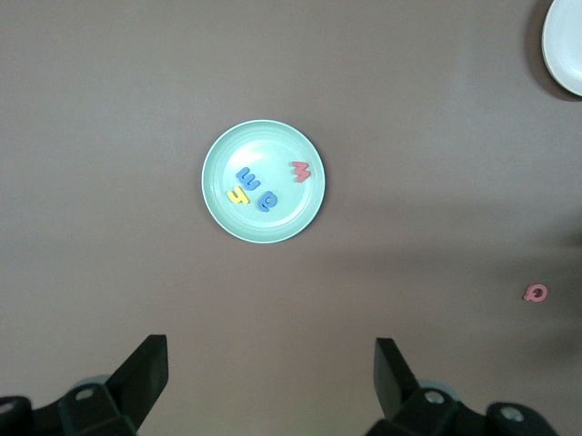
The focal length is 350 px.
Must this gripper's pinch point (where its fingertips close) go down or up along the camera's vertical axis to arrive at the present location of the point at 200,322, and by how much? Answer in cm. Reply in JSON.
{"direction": "down", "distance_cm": 11.8}

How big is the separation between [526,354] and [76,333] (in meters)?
0.829

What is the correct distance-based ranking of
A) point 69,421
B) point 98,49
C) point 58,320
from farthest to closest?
point 58,320, point 98,49, point 69,421

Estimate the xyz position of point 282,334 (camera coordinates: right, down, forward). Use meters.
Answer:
(-0.021, 0.205, 0.639)

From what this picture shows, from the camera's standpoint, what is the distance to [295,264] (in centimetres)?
61.7

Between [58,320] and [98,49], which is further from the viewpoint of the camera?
[58,320]

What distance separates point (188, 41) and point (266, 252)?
14.36 inches

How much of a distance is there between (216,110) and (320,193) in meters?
0.216

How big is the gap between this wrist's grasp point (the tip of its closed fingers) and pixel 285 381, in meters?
0.543

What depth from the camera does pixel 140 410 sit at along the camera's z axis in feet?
0.411

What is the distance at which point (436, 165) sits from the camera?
591 millimetres

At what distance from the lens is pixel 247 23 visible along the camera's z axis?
1.811 ft

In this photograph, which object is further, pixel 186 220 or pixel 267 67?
pixel 186 220

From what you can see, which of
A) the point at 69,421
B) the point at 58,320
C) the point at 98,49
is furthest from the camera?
the point at 58,320

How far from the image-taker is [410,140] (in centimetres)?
58.3

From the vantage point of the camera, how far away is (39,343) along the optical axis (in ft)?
2.098

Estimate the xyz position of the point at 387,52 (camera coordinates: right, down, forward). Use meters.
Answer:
(0.150, -0.272, 0.560)

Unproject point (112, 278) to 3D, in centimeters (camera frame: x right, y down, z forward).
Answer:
(-32.1, 10.0, 62.0)

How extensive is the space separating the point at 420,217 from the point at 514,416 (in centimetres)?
53.9

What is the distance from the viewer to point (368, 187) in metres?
0.596

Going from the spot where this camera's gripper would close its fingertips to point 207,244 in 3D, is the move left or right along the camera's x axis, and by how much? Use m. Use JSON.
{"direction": "left", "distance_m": 0.139}

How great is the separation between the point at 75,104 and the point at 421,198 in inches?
23.45

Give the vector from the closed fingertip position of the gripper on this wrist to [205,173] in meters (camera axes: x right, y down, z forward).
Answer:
(-0.133, -0.141, 0.404)

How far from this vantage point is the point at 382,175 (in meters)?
0.593

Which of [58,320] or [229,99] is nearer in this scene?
[229,99]

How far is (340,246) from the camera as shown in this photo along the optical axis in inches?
24.12

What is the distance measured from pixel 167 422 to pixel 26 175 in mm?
513
